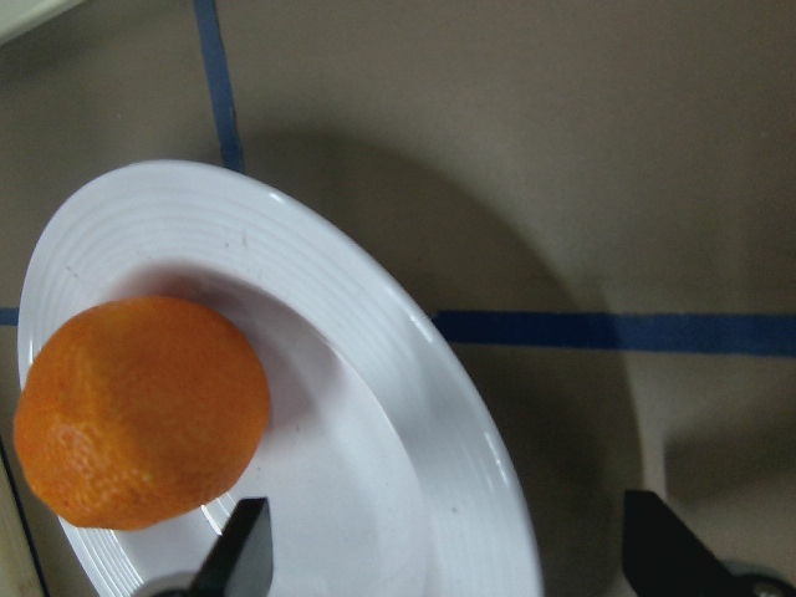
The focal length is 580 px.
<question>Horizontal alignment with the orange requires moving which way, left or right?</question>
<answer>left</answer>
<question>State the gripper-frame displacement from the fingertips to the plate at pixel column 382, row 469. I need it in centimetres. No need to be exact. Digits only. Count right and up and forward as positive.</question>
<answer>[-2, +0, +2]</answer>
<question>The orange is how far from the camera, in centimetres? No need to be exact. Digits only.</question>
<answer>15</answer>
